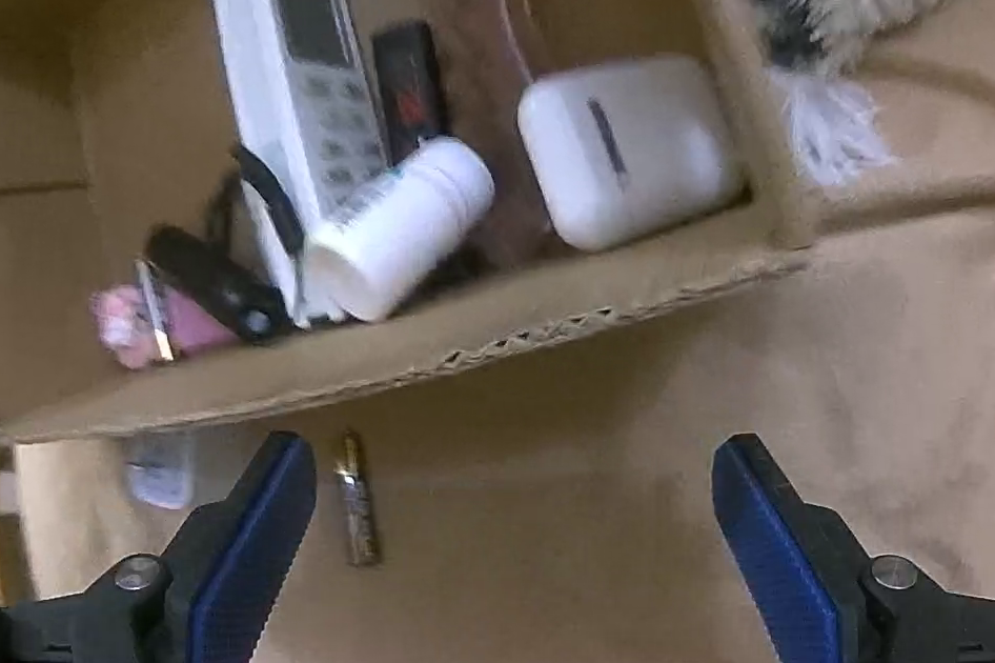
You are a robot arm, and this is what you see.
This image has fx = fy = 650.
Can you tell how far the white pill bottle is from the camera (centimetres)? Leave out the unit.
15.5
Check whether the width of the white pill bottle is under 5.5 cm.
Yes.
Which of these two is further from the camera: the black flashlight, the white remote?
black flashlight
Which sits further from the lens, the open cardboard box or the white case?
white case
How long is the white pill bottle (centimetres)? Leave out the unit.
6.4
